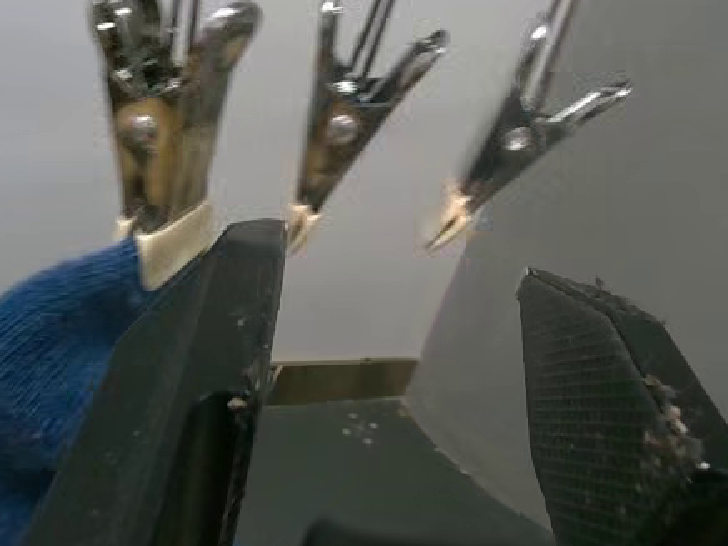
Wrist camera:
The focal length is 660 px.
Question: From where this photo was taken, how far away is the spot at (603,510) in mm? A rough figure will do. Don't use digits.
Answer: Seventy-four millimetres.

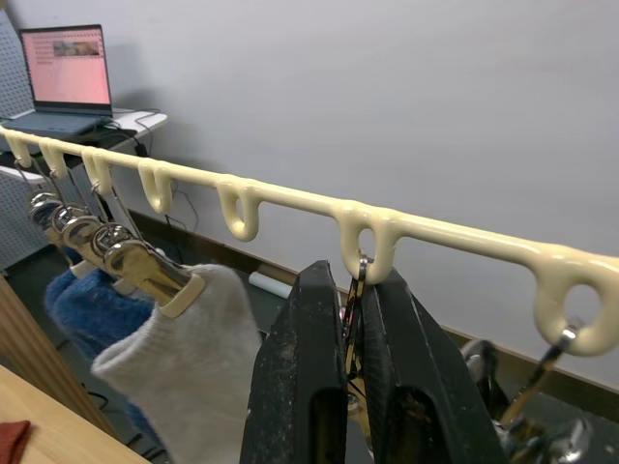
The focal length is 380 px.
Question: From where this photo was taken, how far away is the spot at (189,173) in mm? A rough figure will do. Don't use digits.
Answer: One hundred five millimetres.

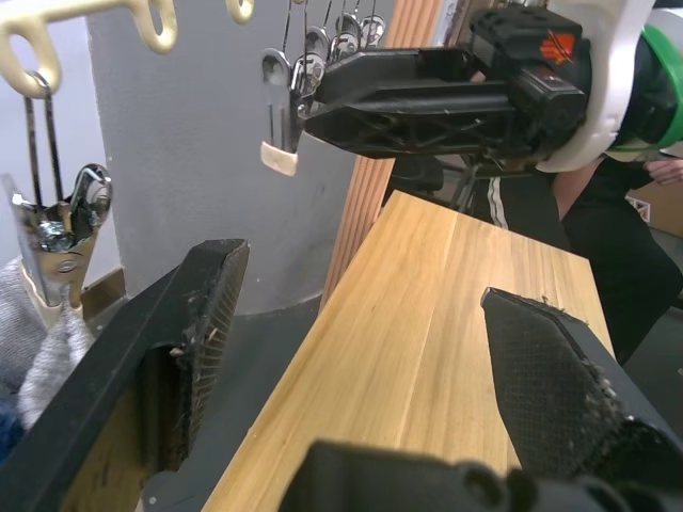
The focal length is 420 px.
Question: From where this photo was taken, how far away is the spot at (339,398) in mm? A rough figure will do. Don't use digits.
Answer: Three hundred eight millimetres.

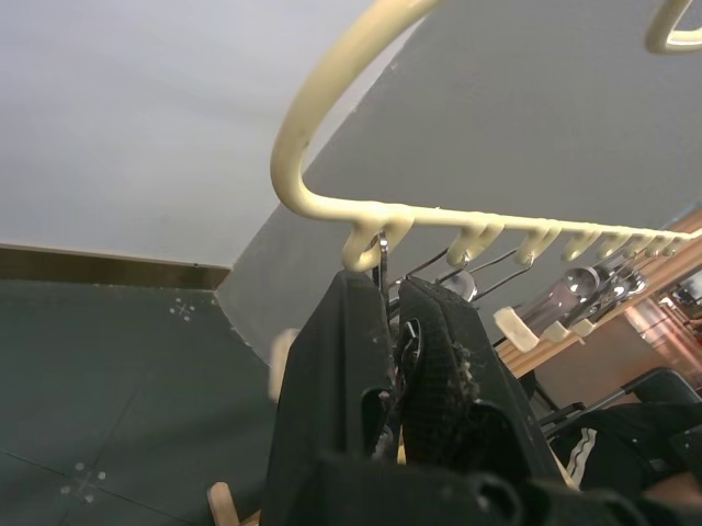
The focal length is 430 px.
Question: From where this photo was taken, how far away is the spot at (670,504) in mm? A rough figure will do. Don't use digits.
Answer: Fifty-nine millimetres.

